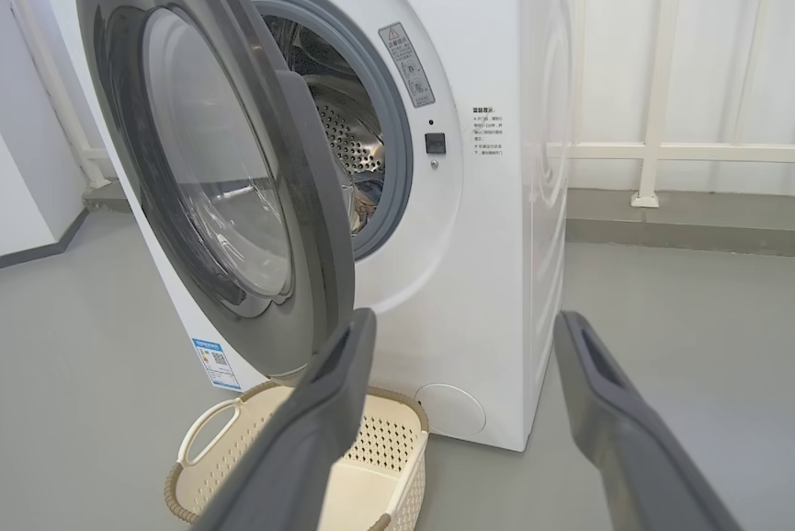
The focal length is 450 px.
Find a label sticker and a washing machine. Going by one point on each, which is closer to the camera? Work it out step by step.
Label sticker: pixel (391, 34), depth ≈ 43.1 cm
Washing machine: pixel (326, 80), depth ≈ 50.3 cm
Compare the depths: 43.1 < 50.3
Closer to the camera: label sticker
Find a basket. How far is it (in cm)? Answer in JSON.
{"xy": [380, 471], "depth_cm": 62.6}
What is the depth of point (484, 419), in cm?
60.3
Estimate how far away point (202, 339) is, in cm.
74.0
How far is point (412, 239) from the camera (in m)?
0.533
